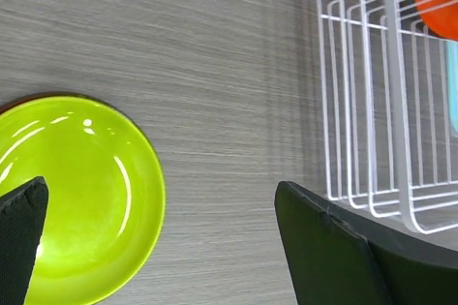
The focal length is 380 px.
1. Someone sees this photo reflected in a mirror. Which half, right or left, should they look at to find the lime-green plate seen at [98, 164]?
Right
2. Panning which way, right or left, would carry the dish rack seen at [399, 161] out of view before it ever reaches the centre?
Left
